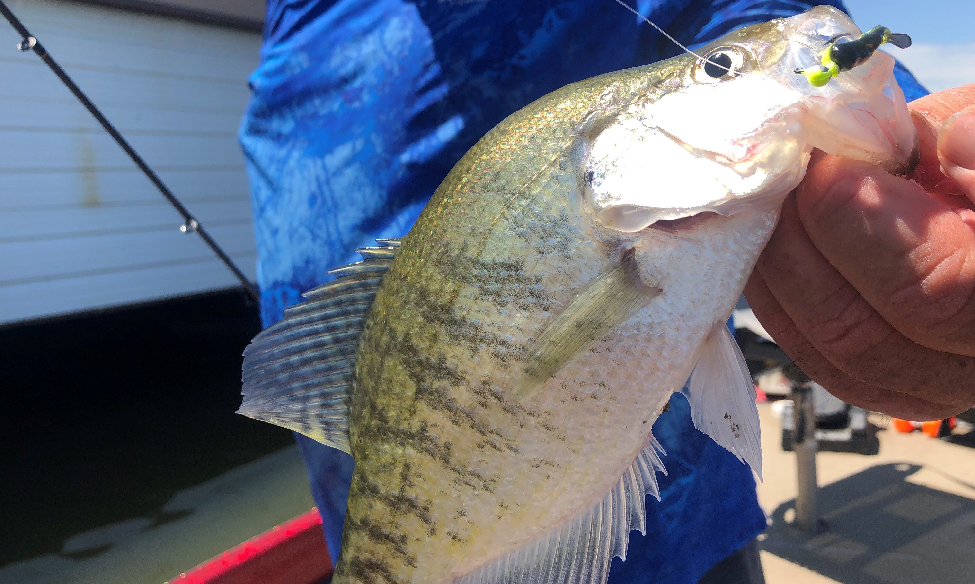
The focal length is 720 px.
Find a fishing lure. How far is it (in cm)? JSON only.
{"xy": [850, 54], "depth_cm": 22.4}
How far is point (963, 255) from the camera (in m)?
0.241
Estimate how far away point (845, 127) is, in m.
0.235
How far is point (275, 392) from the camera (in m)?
0.324
